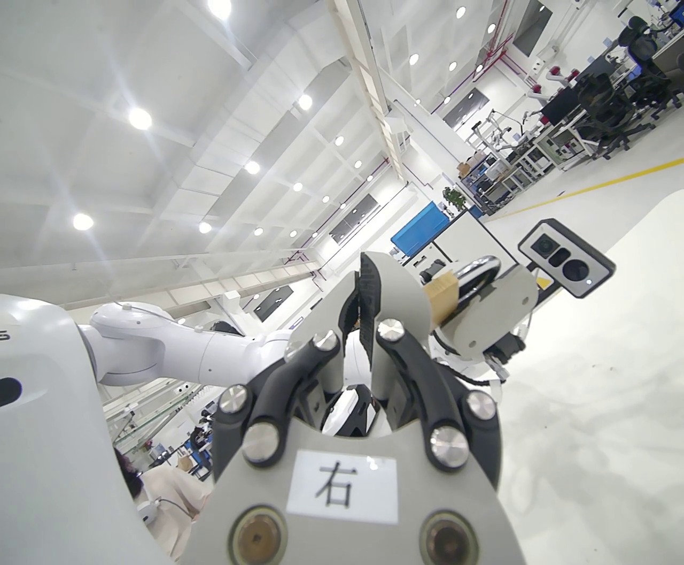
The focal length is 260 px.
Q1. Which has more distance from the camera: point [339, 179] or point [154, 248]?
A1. Point [339, 179].

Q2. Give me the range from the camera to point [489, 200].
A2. 5.45 m.

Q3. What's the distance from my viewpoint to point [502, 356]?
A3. 0.20 m.

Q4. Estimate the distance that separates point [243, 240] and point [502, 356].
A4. 6.02 m.

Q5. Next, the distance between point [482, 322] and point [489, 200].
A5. 6.22 m.

